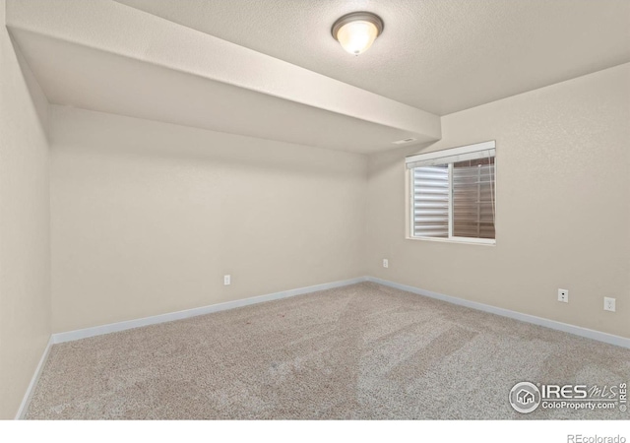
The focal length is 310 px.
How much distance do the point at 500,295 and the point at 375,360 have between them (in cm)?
185

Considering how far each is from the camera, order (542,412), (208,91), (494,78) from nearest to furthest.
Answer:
(542,412) < (208,91) < (494,78)

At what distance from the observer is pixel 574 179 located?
2756mm

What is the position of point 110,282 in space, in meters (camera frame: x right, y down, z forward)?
(-1.90, 0.56, 2.87)

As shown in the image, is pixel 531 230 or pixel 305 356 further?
pixel 531 230

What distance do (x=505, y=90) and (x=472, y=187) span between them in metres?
1.12

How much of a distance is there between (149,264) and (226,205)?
100 centimetres

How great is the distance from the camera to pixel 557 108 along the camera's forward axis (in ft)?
9.31

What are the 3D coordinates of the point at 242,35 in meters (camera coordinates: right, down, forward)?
(-0.49, -1.25, 2.08)

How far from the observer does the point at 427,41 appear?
2152mm

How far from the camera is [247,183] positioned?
12.1 feet

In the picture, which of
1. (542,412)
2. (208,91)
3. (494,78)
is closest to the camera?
(542,412)

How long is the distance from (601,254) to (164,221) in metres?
4.03

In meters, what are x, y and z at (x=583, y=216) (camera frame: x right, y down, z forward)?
(2.37, -0.05, 2.72)

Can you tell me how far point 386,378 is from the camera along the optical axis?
2057 mm

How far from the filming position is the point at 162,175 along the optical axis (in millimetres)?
3127

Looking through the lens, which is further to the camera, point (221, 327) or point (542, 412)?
point (221, 327)

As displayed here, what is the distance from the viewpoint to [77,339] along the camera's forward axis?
2.71 metres

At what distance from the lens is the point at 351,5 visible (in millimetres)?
1787

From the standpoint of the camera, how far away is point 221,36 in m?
2.09

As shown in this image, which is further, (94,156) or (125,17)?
(94,156)

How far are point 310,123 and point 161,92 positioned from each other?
1.36 m

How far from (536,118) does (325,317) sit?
2871 mm
